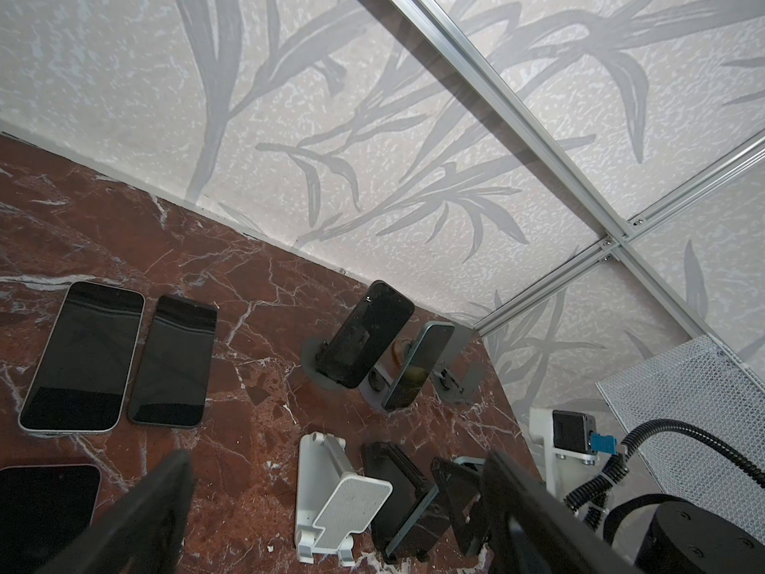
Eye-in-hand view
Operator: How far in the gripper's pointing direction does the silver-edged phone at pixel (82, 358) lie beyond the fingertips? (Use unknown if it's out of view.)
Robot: approximately 19.2 centimetres
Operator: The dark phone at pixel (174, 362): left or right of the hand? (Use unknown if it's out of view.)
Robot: left
